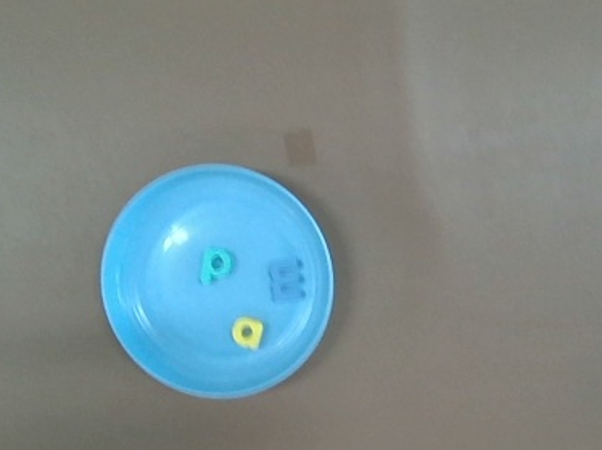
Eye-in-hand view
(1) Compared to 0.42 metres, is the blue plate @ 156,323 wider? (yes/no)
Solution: No
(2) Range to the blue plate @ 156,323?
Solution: 0.551 metres
